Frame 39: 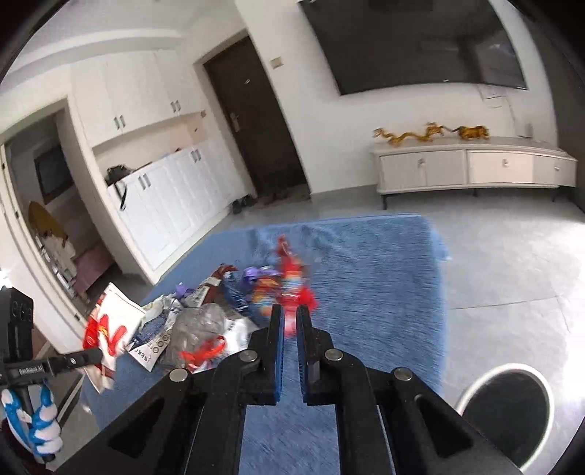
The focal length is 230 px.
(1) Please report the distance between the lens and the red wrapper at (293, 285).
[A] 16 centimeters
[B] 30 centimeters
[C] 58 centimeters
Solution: B
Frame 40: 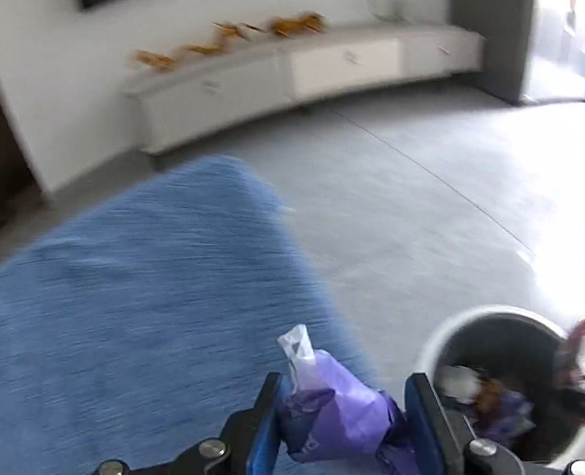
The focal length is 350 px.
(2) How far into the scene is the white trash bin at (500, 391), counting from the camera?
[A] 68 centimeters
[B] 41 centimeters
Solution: B
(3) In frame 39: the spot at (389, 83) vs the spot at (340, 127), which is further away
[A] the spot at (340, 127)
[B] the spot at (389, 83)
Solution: A
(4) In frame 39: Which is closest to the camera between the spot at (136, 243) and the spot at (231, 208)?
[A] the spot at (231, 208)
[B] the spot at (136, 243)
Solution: B
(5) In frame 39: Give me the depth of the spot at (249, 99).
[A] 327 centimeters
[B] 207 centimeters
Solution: B
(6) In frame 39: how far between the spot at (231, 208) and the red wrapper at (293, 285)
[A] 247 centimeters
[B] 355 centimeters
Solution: A
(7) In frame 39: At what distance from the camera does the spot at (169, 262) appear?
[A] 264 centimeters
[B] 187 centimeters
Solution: B
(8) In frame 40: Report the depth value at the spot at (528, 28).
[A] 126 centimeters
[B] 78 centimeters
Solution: A
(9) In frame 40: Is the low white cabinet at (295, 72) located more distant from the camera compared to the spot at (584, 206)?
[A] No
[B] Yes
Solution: B
